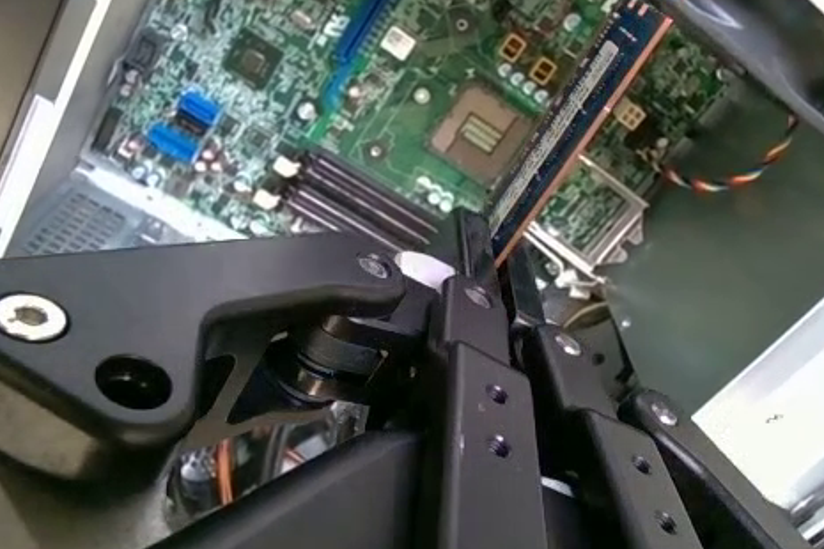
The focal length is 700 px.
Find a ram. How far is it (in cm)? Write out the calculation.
Position in the image: (583, 124)
Edges: (491, 237), (651, 5)
Apparent size = √((651 − 491)² + (237 − 5)²) = 282 px
Real size ≈ 5.3 cm
Distance from the camera = focal length × real size / apparent size = 700 × 5.3 / 282 = 13.2 cm
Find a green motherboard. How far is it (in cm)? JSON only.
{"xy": [293, 54], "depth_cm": 32.8}
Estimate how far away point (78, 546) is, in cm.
6.4
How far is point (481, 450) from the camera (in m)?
0.080
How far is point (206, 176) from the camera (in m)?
0.357
